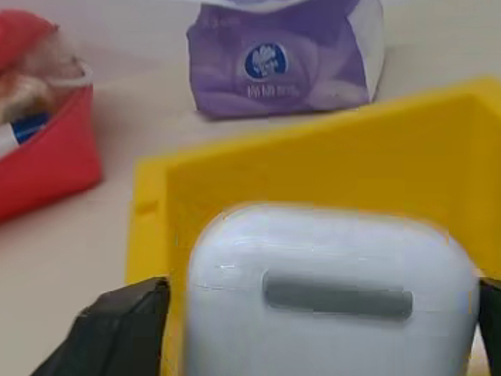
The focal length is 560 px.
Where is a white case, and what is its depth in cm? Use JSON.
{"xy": [328, 325], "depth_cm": 9.6}
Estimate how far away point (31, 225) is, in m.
0.326
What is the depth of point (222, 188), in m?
0.185
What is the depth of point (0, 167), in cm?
31.2
